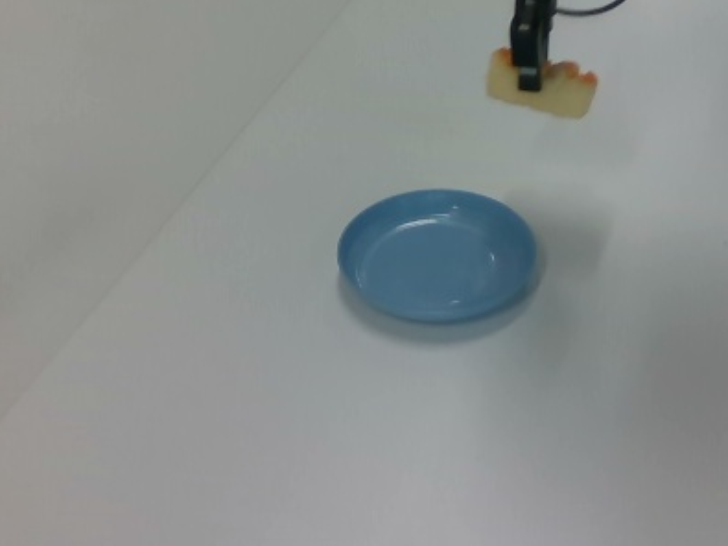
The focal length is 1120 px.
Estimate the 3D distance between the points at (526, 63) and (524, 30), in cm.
4.9
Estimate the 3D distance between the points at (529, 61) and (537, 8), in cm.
5.4
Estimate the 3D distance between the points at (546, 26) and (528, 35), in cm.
4.4
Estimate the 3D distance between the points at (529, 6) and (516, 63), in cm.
5.8
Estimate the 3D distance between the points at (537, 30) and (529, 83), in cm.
9.0
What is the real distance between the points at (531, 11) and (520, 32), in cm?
2.3
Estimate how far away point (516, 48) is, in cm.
104.2
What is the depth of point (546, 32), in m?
1.060
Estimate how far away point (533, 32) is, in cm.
101.8
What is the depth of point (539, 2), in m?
1.028
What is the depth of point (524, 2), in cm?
103.3
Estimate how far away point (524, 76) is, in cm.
109.2
